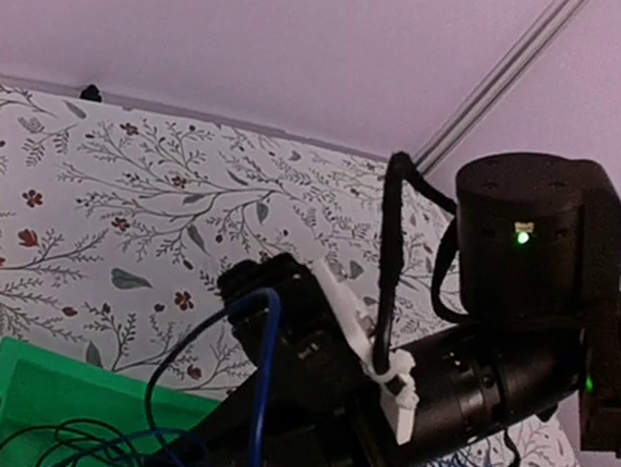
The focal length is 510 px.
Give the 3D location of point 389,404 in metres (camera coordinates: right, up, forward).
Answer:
(0.030, -0.062, 0.177)

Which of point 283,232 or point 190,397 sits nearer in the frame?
point 190,397

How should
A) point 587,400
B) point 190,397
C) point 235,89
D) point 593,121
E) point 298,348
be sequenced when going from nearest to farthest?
point 298,348
point 587,400
point 190,397
point 235,89
point 593,121

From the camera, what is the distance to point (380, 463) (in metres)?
0.173

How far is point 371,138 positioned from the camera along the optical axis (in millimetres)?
771

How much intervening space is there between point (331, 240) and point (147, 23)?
11.67 inches

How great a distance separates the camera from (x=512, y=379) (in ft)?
0.667

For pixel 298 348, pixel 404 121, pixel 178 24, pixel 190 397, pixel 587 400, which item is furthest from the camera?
pixel 404 121

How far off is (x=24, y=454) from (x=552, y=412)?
0.914ft

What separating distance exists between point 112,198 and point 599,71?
67.8 cm

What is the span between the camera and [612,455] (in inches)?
23.49

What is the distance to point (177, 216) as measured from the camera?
432 mm

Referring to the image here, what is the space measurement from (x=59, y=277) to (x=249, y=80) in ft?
1.134

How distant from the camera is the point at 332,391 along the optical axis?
0.149 m

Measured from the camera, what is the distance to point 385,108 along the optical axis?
0.724 meters

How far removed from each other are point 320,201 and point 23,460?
1.400 feet

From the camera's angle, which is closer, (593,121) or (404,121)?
(593,121)

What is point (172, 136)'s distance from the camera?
0.499m

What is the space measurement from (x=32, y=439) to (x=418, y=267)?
19.12 inches

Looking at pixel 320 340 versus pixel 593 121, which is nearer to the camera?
pixel 320 340

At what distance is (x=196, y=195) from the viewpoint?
0.465 m

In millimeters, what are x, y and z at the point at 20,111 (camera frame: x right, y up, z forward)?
(-255, 109, 392)

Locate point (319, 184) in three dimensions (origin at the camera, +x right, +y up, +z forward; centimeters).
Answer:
(1.1, 5.8, 60.9)
